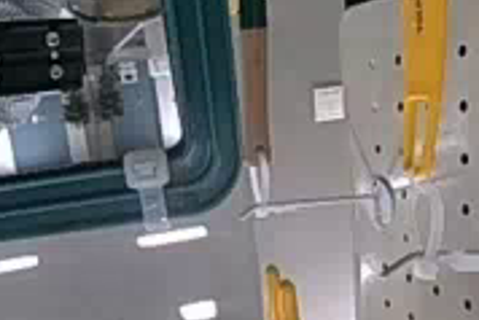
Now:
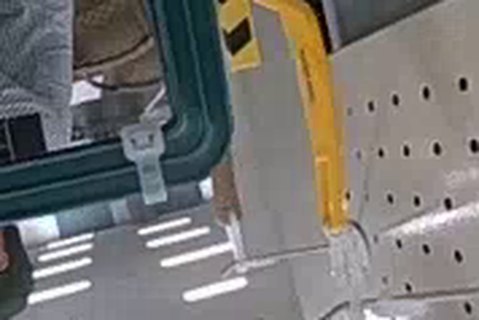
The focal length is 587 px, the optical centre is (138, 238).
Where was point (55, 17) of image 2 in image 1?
out of view
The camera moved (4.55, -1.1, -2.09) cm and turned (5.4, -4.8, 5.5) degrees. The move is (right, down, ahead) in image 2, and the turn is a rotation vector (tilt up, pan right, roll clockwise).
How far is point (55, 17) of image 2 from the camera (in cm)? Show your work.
Same point in image 1: out of view, so can't triangulate
Depth ≈ 119.3 cm
